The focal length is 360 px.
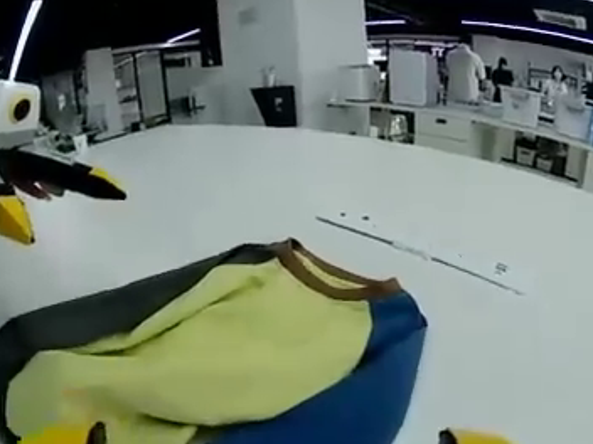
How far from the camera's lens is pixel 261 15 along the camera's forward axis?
281.4 centimetres

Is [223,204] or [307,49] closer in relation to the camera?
[223,204]

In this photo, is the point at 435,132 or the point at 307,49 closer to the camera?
the point at 435,132

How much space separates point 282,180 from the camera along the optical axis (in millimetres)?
705

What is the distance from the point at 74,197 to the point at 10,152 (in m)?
0.51

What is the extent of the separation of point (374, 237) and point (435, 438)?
11.46 inches

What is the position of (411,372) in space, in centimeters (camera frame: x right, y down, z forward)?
(8.7, 10.8, 23.4)

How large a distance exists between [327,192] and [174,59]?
580.3cm

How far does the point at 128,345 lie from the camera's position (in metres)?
0.25

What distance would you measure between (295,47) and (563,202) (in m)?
2.62

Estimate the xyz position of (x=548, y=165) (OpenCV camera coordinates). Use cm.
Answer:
(327.8, -83.2, 374.8)

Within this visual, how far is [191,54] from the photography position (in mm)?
5311

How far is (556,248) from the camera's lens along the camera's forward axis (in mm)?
415

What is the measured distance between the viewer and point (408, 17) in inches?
218.30

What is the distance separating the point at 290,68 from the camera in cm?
282.9

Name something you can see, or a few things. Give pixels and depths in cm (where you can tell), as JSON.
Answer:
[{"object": "strip", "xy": [455, 268], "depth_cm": 37.7}, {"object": "garment", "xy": [213, 348]}, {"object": "white pillar", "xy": [288, 21], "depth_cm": 267.5}]

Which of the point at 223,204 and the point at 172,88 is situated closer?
the point at 223,204

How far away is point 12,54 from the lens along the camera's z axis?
3775 mm
